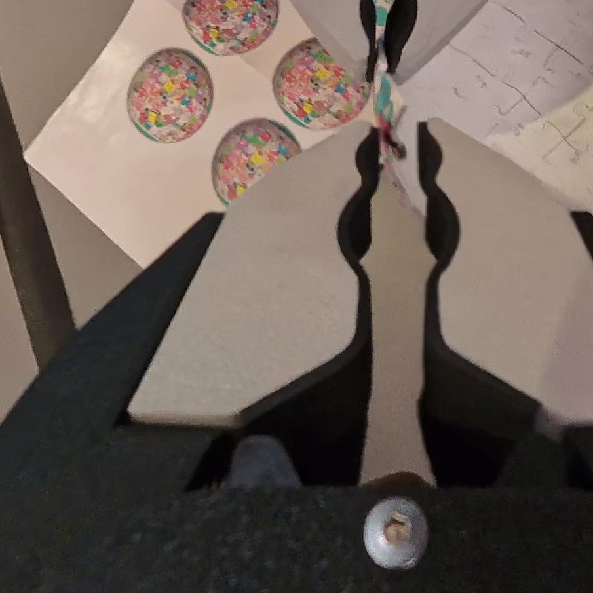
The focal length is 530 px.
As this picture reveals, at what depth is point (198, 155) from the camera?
0.835ft

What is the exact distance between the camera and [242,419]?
7.0cm

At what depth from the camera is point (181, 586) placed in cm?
5.6

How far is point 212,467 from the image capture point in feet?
0.23

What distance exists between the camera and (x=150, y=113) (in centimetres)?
26.1

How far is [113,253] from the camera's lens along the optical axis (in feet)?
0.90

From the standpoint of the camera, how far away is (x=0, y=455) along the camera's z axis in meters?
0.07

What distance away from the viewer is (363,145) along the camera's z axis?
0.357ft
